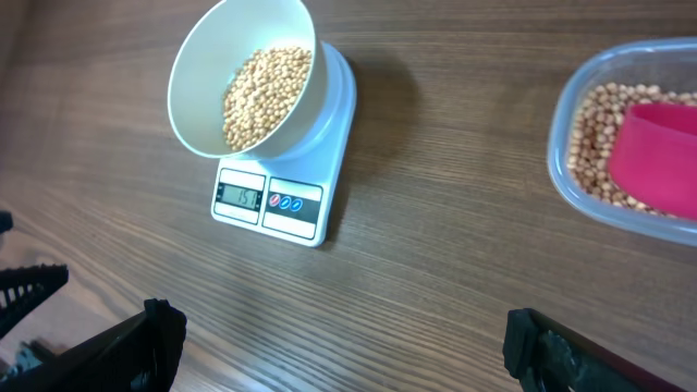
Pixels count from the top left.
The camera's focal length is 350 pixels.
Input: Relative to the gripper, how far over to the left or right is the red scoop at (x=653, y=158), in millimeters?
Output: 168 to the right
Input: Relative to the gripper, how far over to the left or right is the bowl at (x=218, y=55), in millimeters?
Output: 138 to the left
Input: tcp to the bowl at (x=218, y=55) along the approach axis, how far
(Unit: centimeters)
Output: 33.1
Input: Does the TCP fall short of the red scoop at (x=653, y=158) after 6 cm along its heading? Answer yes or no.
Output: yes
